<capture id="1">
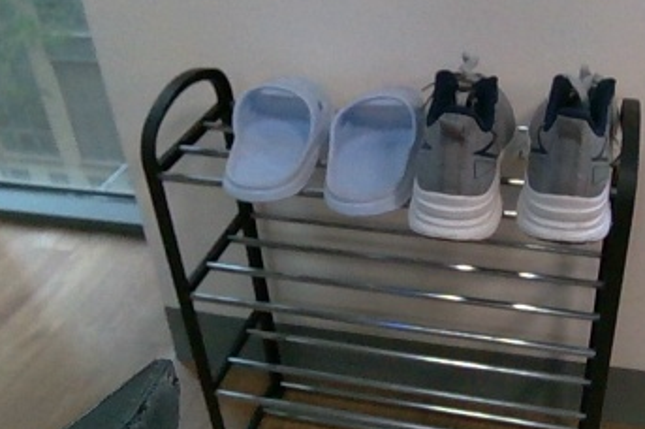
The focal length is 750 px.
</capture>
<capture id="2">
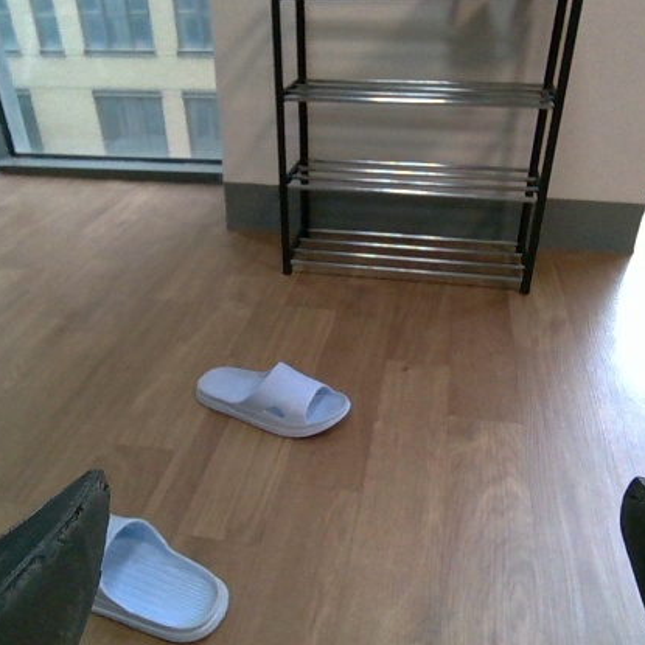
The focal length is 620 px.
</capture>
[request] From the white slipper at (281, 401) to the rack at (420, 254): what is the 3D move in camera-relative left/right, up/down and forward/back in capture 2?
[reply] Right 11.5 inches, then up 11.9 inches, then forward 21.8 inches.
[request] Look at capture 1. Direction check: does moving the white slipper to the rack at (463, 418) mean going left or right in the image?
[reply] Right.
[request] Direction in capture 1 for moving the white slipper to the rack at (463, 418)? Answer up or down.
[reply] Down.
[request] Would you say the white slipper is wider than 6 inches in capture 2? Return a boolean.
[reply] False
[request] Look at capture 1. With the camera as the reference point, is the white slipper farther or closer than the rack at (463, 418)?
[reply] Closer.
